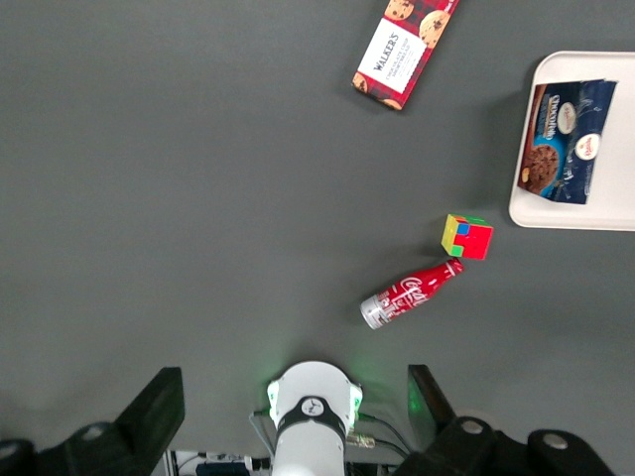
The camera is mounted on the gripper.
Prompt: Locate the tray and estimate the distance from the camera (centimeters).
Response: (605,214), 61.0 cm

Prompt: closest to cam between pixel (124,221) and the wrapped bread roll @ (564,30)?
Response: No wrapped bread roll visible.

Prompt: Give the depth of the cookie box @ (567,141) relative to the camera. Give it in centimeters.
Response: Around 49.0 cm.

